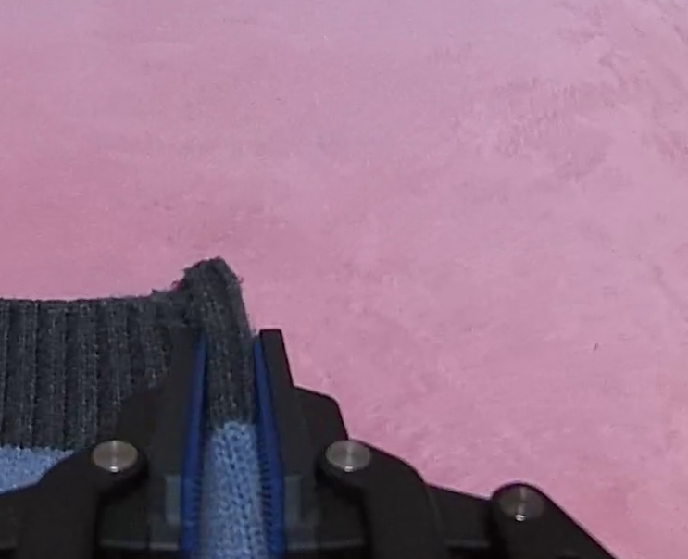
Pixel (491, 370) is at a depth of 7 inches.
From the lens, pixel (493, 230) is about 9 inches away.
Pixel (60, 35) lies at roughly 10 inches from the camera.
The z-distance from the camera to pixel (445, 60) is 11 inches.
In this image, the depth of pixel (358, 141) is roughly 9 inches.
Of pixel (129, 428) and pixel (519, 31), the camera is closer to pixel (129, 428).
